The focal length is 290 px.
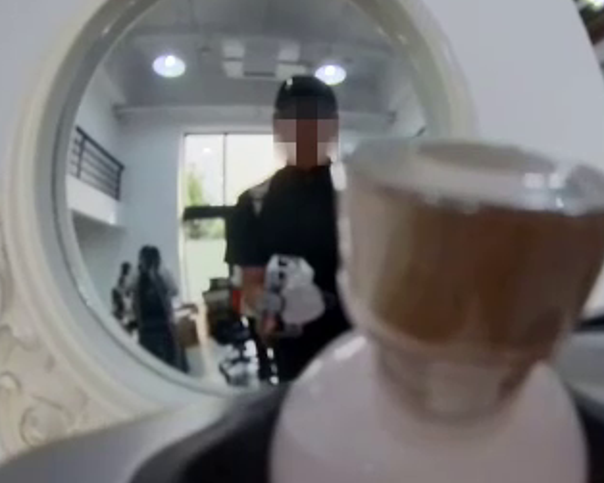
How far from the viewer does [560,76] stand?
40.5 centimetres

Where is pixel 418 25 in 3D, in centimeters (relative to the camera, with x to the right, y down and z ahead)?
(13.1, -29.4, 31.6)

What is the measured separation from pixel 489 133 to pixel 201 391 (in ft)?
1.599

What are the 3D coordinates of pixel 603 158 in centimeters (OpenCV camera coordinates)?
(65.5, -20.4, 40.3)

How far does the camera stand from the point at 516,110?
364mm

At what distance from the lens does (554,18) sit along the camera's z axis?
17.08 inches

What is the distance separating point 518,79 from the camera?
374mm

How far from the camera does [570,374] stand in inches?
3.46

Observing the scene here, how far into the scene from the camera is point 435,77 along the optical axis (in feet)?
1.042

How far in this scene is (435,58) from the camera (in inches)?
12.30

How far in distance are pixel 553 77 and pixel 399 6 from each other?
1.272 ft

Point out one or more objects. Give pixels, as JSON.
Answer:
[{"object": "tan cap", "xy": [466, 260]}]

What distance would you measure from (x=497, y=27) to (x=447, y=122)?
1.012 ft

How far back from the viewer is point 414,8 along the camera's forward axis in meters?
0.317
